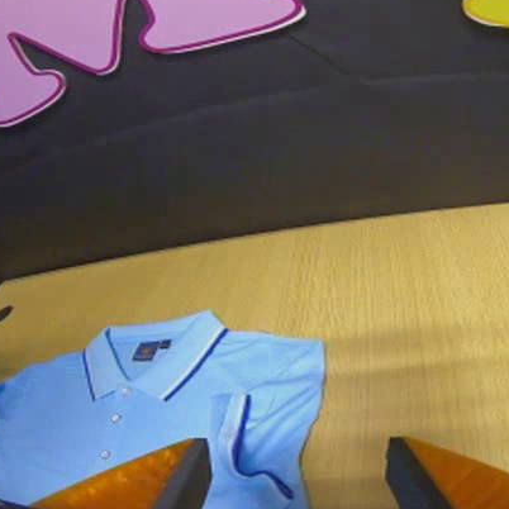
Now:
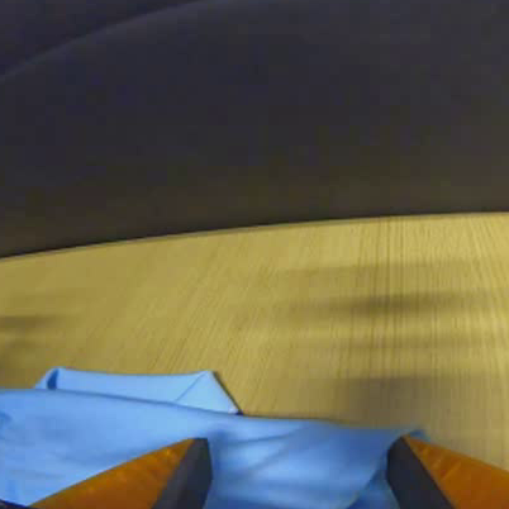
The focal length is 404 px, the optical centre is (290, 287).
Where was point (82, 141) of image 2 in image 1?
[116, 187]
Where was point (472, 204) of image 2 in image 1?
[360, 213]
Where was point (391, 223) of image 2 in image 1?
[311, 231]
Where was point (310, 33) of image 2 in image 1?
[248, 125]
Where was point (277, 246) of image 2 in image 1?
[240, 250]
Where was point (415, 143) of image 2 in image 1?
[315, 180]
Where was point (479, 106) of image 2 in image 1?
[347, 155]
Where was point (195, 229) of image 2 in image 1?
[186, 244]
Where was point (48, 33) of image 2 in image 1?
[99, 121]
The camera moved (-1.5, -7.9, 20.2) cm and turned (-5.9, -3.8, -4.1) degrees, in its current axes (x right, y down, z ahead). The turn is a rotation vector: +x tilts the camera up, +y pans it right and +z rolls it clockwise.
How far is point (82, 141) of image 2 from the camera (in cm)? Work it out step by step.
In image 1: (116, 187)
Lens distortion: too large to triangulate
Depth by eye: about 28.3 cm
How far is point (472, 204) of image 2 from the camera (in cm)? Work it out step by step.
In image 1: (360, 213)
Lens distortion: too large to triangulate
Depth by eye: about 31.4 cm
